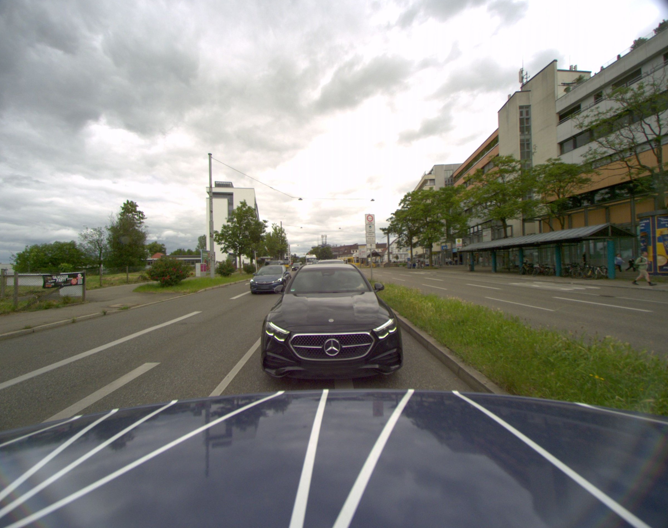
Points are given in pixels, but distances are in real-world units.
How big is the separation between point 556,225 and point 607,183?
19.8ft

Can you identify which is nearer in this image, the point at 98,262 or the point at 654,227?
the point at 654,227

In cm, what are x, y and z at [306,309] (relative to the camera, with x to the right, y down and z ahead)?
(-41, 68, 376)

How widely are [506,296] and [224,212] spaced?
246ft

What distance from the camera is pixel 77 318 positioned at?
778 cm

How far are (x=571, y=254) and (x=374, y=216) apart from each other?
2754 cm

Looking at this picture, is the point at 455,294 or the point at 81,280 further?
the point at 455,294

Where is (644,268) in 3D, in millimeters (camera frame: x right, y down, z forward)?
(16736, 252, 14163)

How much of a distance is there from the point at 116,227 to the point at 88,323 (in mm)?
49402

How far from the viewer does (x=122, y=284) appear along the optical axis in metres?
18.1

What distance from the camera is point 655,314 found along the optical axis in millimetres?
8265

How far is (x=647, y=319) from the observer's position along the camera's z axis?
760 cm

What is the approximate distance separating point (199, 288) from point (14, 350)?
990 cm

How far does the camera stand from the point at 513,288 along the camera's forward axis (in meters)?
15.7

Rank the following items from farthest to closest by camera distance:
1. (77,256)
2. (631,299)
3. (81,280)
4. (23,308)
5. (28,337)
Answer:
1. (77,256)
2. (631,299)
3. (81,280)
4. (23,308)
5. (28,337)

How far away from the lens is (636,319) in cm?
754

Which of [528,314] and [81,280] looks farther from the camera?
[81,280]

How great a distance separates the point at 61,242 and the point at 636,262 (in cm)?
6249

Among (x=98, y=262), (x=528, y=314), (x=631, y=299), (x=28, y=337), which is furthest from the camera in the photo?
(x=98, y=262)

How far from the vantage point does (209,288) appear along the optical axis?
51.8 ft

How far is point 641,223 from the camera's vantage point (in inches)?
634

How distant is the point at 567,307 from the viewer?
30.7 feet

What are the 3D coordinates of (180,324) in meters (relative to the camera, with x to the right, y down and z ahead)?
(-4.44, 1.74, 7.14)
